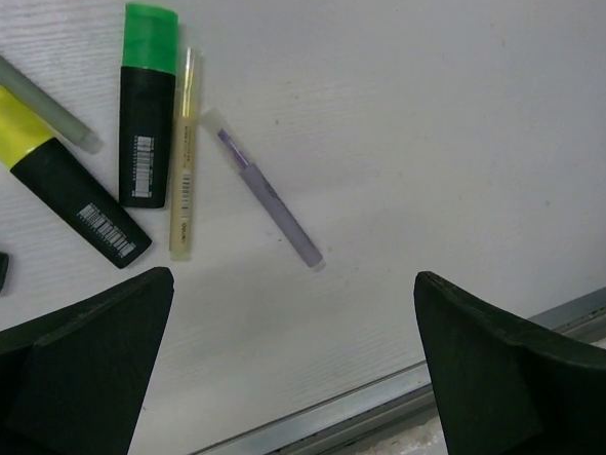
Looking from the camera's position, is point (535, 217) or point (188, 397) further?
point (535, 217)

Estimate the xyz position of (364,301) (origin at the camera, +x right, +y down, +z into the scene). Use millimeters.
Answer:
(43, 52, 281)

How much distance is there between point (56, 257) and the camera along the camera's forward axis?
217mm

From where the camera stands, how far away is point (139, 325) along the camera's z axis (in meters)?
0.122

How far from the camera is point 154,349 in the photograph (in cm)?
13.4

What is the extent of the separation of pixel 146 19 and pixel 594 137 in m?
0.348

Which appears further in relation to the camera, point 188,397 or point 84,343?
point 188,397

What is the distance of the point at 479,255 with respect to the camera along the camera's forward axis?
30.8 cm

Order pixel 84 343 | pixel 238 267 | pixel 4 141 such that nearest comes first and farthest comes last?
1. pixel 84 343
2. pixel 4 141
3. pixel 238 267

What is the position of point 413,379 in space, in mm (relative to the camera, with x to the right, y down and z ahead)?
(85, 117, 306)

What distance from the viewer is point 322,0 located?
0.804 feet

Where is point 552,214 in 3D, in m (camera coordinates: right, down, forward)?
(0.205, -0.011, 0.326)

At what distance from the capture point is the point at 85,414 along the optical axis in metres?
0.093

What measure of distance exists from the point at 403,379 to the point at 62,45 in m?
0.305

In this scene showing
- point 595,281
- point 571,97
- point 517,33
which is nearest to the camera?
point 517,33

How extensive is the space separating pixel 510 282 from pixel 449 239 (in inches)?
2.88

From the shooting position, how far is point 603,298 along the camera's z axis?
36.1 cm

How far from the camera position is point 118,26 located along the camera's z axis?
0.699 feet

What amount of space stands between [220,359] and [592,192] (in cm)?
33.1

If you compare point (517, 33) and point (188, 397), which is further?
point (517, 33)

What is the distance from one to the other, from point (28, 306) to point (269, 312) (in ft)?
0.445

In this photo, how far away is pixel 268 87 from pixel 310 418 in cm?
22.5

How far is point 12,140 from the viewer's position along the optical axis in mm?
193
